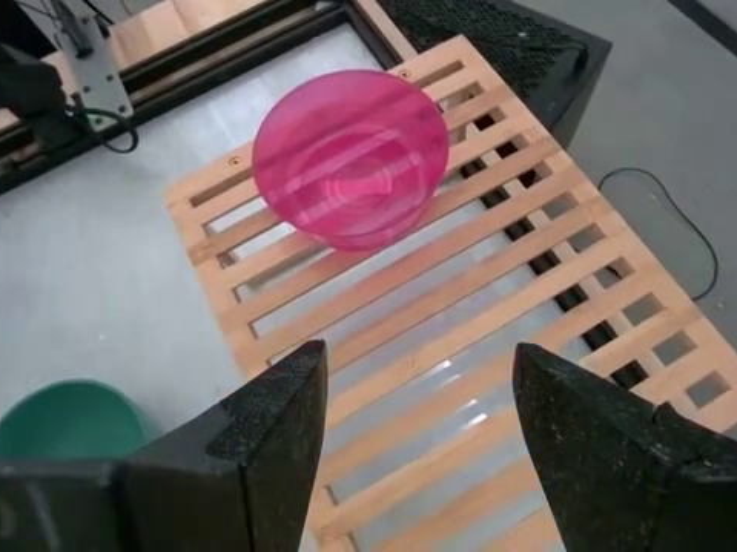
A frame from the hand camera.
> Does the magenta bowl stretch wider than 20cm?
No
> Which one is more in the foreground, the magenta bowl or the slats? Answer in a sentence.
The slats are nearer.
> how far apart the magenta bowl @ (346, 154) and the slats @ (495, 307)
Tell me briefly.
Close to 14.8cm.
